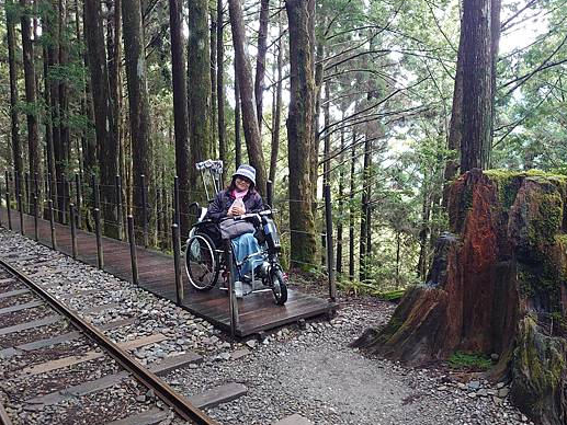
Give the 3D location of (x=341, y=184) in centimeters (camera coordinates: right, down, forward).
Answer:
(237, -114, 2044)

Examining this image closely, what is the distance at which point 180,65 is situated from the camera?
399 inches

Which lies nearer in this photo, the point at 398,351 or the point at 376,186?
the point at 398,351

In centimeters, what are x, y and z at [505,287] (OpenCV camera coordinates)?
(196, 66, 439)

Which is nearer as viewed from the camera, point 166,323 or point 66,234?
point 166,323

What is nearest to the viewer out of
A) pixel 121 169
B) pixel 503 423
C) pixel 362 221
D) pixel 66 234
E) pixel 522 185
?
pixel 503 423

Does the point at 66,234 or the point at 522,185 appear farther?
the point at 66,234

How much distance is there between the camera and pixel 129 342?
5.22 meters

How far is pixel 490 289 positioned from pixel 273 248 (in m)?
2.39

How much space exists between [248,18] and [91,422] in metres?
17.4

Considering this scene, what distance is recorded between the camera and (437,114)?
17.0m

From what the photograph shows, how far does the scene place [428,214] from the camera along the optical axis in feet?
44.0

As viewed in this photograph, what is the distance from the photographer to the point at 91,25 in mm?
12478

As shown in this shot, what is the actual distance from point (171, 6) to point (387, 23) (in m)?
5.93

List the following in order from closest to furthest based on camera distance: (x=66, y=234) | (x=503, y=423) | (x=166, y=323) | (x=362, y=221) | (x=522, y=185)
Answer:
(x=503, y=423) < (x=522, y=185) < (x=166, y=323) < (x=66, y=234) < (x=362, y=221)

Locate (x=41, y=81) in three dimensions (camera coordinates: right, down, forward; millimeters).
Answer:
(-11988, -6480, 25207)

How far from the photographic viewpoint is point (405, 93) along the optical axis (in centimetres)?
1730

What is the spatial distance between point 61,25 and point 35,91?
2443mm

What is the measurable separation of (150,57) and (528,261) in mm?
17674

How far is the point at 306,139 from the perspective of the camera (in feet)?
28.5

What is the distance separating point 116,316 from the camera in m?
6.06

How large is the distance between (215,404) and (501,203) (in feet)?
9.92

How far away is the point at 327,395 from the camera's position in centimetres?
402
